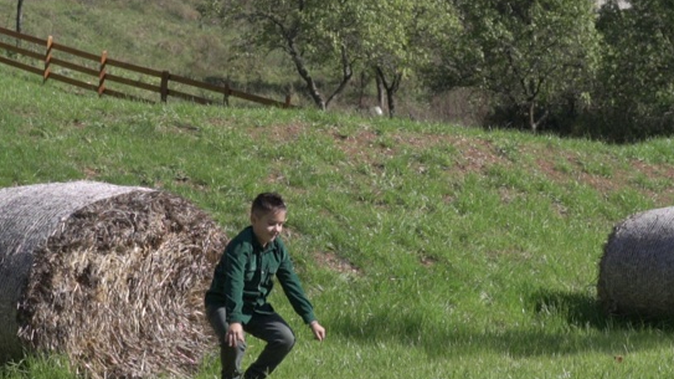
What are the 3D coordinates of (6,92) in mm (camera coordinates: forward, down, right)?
(25349, -2210, -7535)

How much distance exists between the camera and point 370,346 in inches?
439

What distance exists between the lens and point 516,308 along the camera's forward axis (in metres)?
13.7

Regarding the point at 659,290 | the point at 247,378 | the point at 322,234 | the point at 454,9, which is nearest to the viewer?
the point at 247,378

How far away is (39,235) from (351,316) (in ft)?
15.4

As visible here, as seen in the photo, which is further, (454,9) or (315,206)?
(454,9)

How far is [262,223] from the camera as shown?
26.9 feet

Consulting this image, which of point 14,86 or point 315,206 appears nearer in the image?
point 315,206

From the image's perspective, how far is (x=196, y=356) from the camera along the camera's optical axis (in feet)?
31.7

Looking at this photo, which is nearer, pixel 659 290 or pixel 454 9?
pixel 659 290

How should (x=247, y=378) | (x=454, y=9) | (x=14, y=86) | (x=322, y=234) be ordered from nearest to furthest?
(x=247, y=378), (x=322, y=234), (x=14, y=86), (x=454, y=9)

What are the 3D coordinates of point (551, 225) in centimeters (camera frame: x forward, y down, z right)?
(1714, 55, 331)

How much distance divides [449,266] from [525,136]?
7273mm

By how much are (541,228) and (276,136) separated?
4712 mm

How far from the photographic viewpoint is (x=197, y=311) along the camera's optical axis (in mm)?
9859

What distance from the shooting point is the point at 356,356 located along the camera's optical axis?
1035cm

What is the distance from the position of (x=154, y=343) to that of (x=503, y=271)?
6651 mm

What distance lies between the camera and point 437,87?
40493 mm

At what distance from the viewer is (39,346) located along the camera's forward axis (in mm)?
8469

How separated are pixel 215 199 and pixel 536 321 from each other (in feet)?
16.0

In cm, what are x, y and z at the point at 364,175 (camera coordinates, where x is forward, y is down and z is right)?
(1757, -22, 43)

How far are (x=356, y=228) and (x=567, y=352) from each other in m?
5.00

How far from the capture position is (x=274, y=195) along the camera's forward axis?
27.1 feet
